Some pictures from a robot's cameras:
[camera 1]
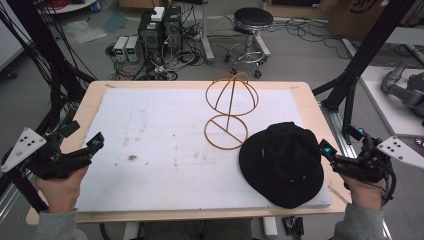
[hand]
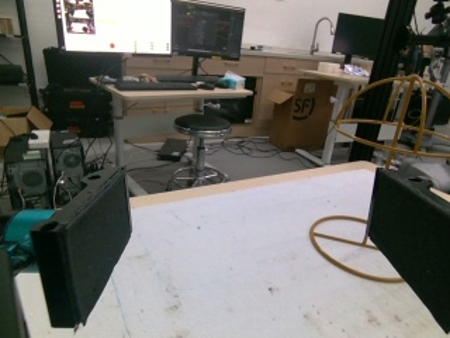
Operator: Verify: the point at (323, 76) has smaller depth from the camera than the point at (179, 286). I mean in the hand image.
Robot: no
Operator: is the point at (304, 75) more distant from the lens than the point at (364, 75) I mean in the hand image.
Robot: yes
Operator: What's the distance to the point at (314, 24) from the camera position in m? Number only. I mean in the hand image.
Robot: 3.47
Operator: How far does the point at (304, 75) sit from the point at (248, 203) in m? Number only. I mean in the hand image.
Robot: 2.79
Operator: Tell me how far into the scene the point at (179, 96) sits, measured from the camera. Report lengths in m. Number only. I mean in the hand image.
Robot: 1.56
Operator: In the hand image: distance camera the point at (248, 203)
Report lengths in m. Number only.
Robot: 0.57
